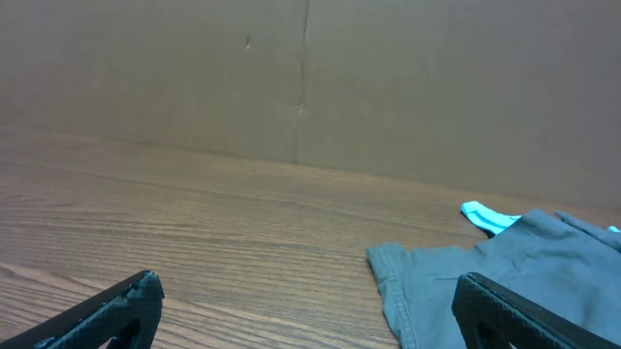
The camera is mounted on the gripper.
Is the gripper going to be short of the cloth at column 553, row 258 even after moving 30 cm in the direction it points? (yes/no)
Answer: no
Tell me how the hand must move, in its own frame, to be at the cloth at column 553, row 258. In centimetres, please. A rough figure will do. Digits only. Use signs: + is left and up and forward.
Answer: [-29, -17, 22]
